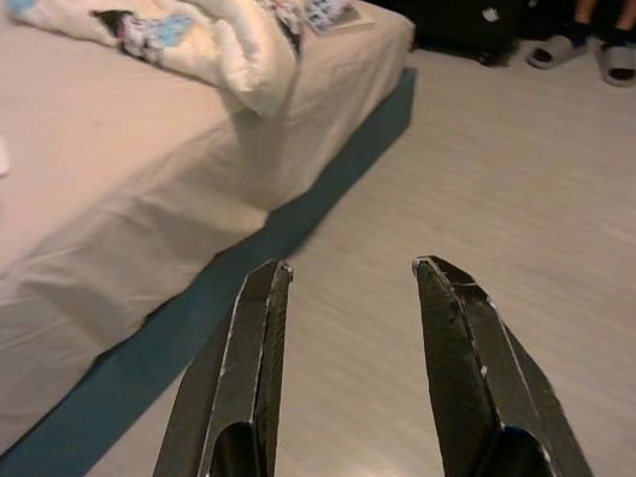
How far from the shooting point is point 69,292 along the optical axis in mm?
618

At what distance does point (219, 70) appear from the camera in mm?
788

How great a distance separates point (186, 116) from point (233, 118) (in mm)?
74

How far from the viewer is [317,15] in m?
1.044

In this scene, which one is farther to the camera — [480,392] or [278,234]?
[278,234]

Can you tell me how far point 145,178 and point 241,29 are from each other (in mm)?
285

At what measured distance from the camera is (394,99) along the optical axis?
3.882ft

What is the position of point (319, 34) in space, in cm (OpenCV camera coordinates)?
(0.3, -43.1, 100.5)

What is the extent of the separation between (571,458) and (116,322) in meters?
0.714

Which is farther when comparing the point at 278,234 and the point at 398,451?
the point at 278,234

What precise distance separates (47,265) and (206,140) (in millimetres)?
280

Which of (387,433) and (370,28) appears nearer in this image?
(387,433)

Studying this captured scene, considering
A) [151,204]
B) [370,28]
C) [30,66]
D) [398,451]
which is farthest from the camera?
[370,28]

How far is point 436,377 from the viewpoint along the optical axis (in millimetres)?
91

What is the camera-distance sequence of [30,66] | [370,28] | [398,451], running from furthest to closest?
[370,28]
[30,66]
[398,451]

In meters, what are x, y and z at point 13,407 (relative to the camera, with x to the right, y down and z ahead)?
(-0.389, 0.217, 0.615)

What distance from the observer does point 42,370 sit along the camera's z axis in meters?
0.631

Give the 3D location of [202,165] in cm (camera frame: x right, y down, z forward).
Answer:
(-17.5, -10.9, 72.4)

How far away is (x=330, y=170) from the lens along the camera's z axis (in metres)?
1.052

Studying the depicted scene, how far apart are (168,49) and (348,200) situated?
1.744ft

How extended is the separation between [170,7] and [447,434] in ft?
3.478

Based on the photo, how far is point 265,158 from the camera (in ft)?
2.699

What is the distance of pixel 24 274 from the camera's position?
1.884 ft
